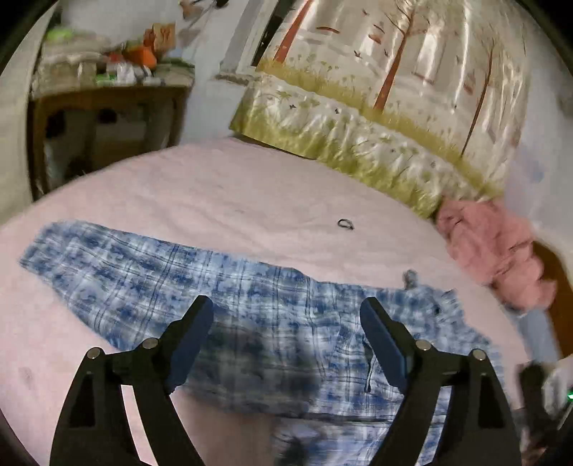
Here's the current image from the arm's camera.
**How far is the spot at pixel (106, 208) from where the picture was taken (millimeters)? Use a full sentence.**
The estimated depth of the spot at pixel (106, 208) from the camera is 318 millimeters.

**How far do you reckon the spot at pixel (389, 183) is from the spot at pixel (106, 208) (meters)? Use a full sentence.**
From the spot at pixel (389, 183) to the spot at pixel (106, 208) it is 1.147 meters.

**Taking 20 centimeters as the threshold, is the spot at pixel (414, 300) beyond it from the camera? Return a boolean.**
True

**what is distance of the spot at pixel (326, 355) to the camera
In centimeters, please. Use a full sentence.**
In camera coordinates, the spot at pixel (326, 355) has a depth of 25.5 centimeters.

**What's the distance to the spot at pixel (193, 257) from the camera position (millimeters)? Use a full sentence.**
Relative to the camera, the spot at pixel (193, 257) sits at a depth of 314 millimeters.

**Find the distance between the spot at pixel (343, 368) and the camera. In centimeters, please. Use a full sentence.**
The distance between the lens and the spot at pixel (343, 368) is 24.6 centimeters.

